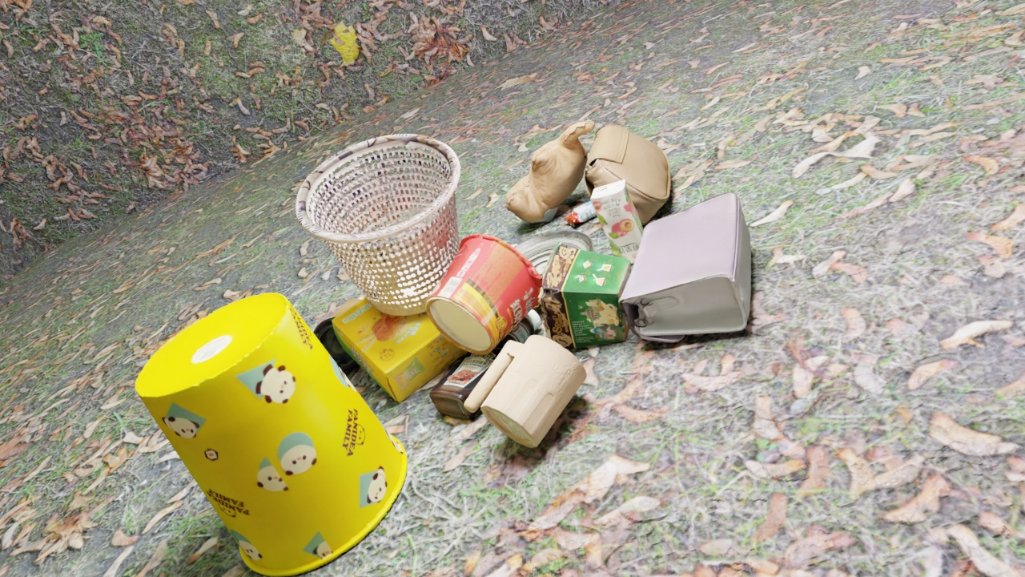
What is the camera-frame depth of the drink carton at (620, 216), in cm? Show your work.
Opposite edges: (604, 184), (633, 261)
Physical size across the line of sight ≈ 12.3 cm
Apparent size = √((633 − 604)² + (261 − 184)²) = 82 px
Focal length ≈ 730 px
Distance = focal length × physical size / apparent size = 730 × 12.3 / 82 = 109.5 cm
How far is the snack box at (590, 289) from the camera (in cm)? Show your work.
Opposite edges: (570, 245), (570, 349)
Physical size across the line of sight ≈ 13.8 cm
Apparent size = 349 − 245 = 104 px
Distance = focal length × physical size / apparent size = 730 × 13.8 / 104 = 96.9 cm
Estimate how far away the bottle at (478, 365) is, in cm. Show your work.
Opposite edges: (538, 314), (440, 413)
Physical size across the line of sight ≈ 19.0 cm
Apparent size = √((538 − 440)² + (413 − 314)²) = 139 px
Distance = focal length × physical size / apparent size = 730 × 19.0 / 139 = 99.8 cm
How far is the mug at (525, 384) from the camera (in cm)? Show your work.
Opposite edges: (559, 344), (498, 429)
Physical size across the line of sight ≈ 12.4 cm
Apparent size = √((559 − 498)² + (429 − 344)²) = 105 px
Distance = focal length × physical size / apparent size = 730 × 12.4 / 105 = 86.2 cm
